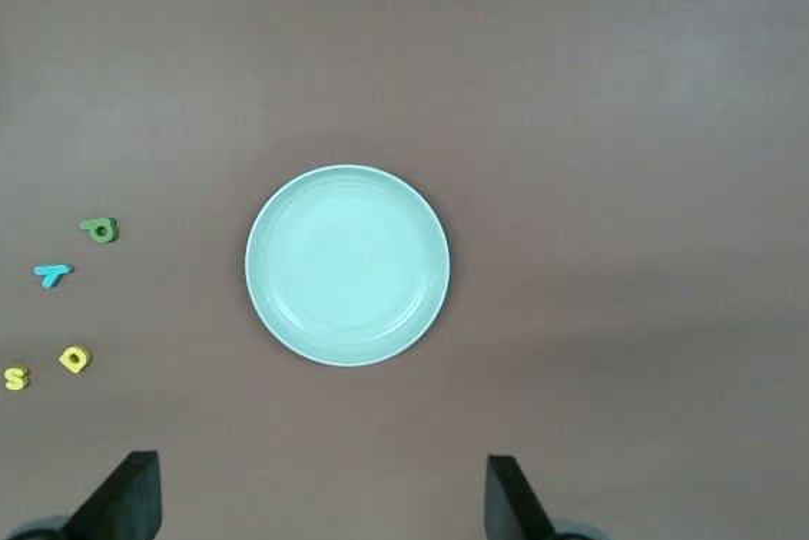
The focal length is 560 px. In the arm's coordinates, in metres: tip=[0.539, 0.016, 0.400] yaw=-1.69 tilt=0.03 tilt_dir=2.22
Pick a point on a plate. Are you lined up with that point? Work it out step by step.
Plate: pixel (347, 248)
Where the gripper would land: (359, 270)
Error right in the picture ≈ -0.012 m
Error up in the picture ≈ 0.023 m
Picture right, in the arm's axes = (cos(yaw), sin(yaw)) = (cos(-1.69), sin(-1.69)) = (-0.119, -0.993)
Picture up, in the arm's axes = (-sin(yaw), cos(yaw)) = (0.993, -0.119)
Move = error right * picture right + error up * picture up = -0.012 * (-0.119, -0.993) + 0.023 * (0.993, -0.119) = (0.024, 0.009) m
New position = tip + move = (0.539, 0.016) + (0.024, 0.009) = (0.563, 0.025) m
Length of the move = sqrt(0.024^2 + 0.009^2) = 0.026 m
Lined up (within 0.02 m)? 0.026 >= 0.02, so no
